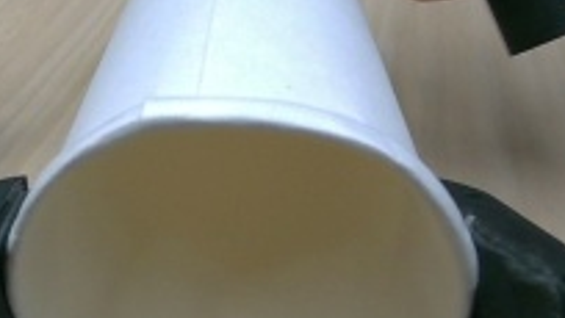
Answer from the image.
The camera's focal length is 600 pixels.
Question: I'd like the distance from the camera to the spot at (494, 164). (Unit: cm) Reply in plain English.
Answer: The spot at (494, 164) lies at roughly 29.2 cm from the camera.

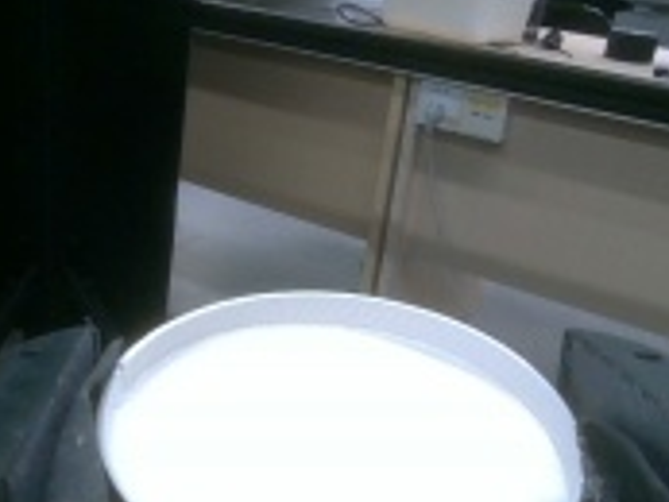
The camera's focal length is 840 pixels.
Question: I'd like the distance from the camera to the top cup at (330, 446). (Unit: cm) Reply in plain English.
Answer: The top cup at (330, 446) lies at roughly 9.0 cm from the camera.

